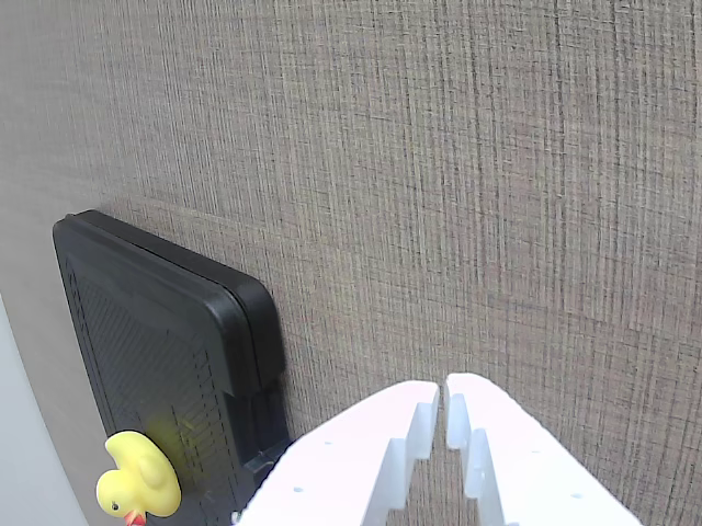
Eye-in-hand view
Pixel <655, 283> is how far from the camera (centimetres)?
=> 9.9 centimetres
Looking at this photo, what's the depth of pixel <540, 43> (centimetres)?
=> 9.5 centimetres
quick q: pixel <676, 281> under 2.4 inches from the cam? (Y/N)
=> N
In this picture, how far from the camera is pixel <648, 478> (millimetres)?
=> 113 millimetres
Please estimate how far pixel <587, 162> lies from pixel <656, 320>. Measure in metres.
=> 0.032 metres
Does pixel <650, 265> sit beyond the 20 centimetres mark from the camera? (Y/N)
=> N
